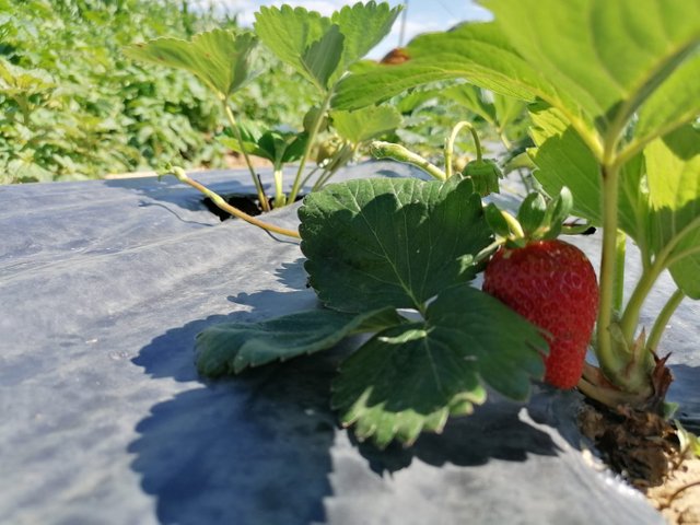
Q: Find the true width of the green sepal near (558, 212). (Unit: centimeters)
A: Just about 0.6 centimeters.
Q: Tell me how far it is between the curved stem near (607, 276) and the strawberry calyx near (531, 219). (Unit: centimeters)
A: My estimate is 2.9 centimeters.
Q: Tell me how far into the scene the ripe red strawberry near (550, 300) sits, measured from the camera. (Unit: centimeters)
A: 27.2 centimeters.
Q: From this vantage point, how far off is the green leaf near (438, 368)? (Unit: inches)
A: That's 10.0 inches.
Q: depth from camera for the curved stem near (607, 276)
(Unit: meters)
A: I'd say 0.284 meters.
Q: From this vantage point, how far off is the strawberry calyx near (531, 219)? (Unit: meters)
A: 0.278 meters from the camera.
